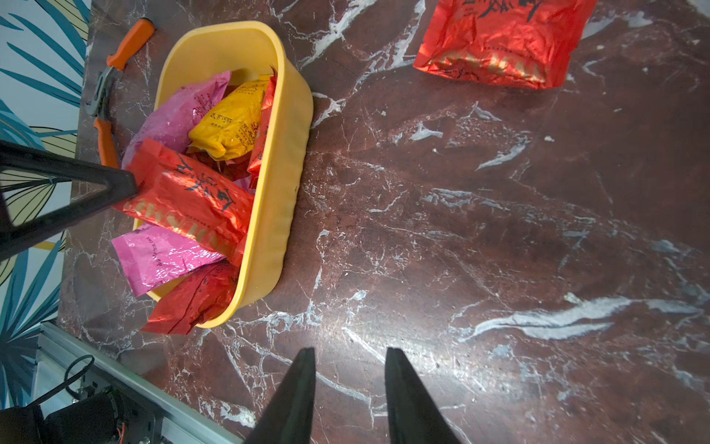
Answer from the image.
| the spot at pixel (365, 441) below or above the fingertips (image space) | below |
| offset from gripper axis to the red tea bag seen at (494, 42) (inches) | right: 3.7 / up: 4.4 |
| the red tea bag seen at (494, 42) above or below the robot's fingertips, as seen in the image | above |
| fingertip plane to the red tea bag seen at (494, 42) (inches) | 5.2 |
